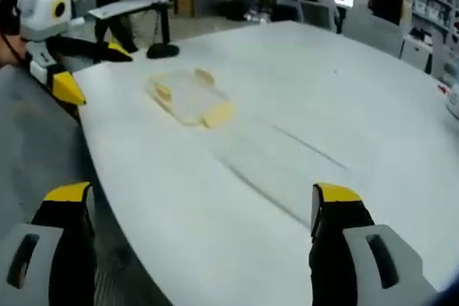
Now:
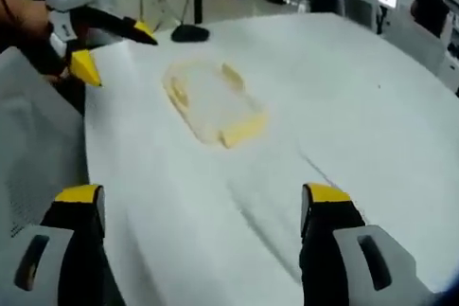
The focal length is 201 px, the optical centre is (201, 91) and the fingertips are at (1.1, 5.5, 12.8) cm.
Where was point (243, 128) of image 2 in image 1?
[219, 113]
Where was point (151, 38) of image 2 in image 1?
[128, 57]
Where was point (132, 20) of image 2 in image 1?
[105, 42]
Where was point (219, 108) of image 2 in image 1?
[197, 101]
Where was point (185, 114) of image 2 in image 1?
[168, 107]
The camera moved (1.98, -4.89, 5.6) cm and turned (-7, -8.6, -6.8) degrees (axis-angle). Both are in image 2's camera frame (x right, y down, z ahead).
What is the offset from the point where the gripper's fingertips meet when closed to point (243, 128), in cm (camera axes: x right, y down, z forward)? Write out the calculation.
Match in image 1: (219, 113)
Lens distortion: small
With the camera's turn undone = (219, 113) rotated by (7, 8.6, 6.8) degrees = (248, 92)
Disparity in y = 92 - 128 = -36 px
Pixels from centre = 92 - 91 = 1 px
Depth = (focal length · move down - pixels from centre · move ahead) / disparity = (201 · (-4.89) - 1 · 5.6) / (-36) = (-982.89 - 5.6) / (-36) = -988.49 / (-36) = 27.5 cm
Right of the camera = (x - centre x) · depth / focal length = (243 - 201) · 27.5 / 201 = 5.7 cm
Down from the camera = (y - centre y) · depth / focal length = (128 - 91) · 27.5 / 201 = 5.1 cm
From the fingertips = (right, down, depth) - fingertips = (5.7, 5.1, 27.5) - (1.1, 5.5, 12.8) = (4.6, -0.4, 14.7) cm
Between the fingers? no
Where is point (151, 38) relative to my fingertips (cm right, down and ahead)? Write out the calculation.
Match in image 1: (128, 57)
Lens distortion: too large to triangulate
Depth by eye ≈ 28.1 cm
Right of the camera ≈ -7.3 cm
Down from the camera ≈ -7.8 cm
From the fingertips = (right, down, depth) - fingertips = (-7.3, -7.8, 28.1) - (1.1, 5.5, 12.8) = (-8.4, -13.3, 15.3) cm
Between the fingers? no
